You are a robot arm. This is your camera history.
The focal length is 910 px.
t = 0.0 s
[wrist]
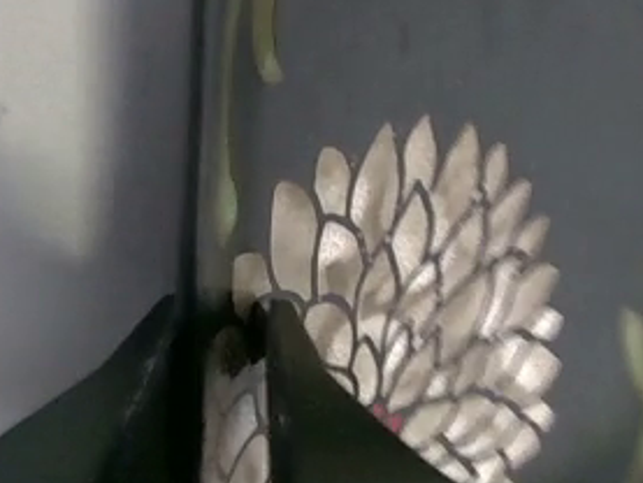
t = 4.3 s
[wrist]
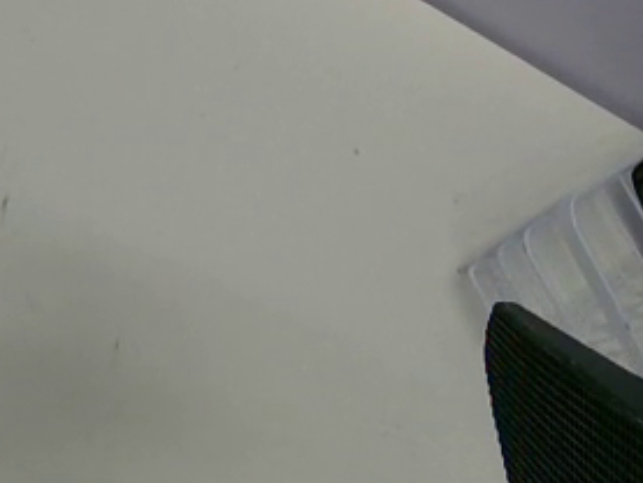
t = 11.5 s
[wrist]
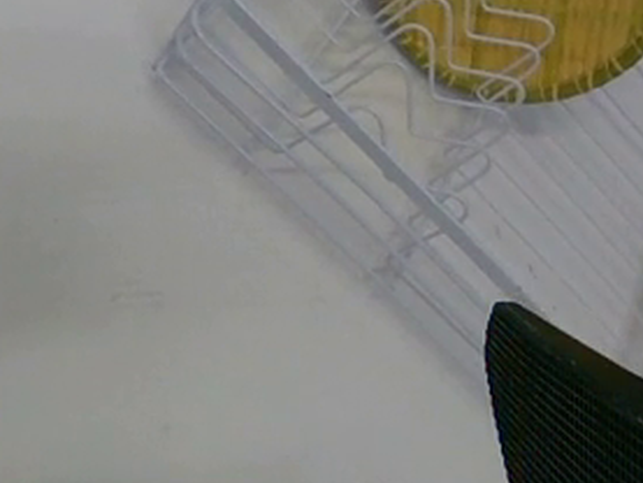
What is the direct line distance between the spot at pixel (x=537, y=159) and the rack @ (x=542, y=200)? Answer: approx. 3 cm
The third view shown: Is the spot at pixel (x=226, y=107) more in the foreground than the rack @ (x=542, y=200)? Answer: yes
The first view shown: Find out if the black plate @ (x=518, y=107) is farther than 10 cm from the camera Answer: yes
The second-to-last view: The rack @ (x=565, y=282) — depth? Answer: approx. 64 cm
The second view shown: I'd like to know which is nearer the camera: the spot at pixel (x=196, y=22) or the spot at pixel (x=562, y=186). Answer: the spot at pixel (x=196, y=22)
